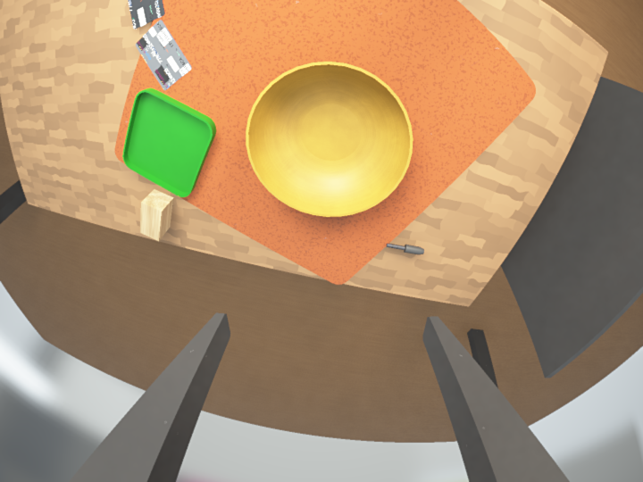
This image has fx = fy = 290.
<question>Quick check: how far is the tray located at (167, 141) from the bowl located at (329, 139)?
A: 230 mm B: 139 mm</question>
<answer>A</answer>
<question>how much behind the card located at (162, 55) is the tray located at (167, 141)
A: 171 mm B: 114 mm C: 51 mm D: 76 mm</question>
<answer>D</answer>
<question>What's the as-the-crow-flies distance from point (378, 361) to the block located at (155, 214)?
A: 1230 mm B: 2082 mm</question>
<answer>B</answer>
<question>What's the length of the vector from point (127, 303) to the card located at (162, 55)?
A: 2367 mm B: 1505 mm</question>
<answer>A</answer>
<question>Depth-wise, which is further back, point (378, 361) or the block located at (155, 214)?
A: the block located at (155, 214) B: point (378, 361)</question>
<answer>B</answer>
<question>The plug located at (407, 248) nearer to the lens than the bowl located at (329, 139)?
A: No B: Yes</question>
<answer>A</answer>
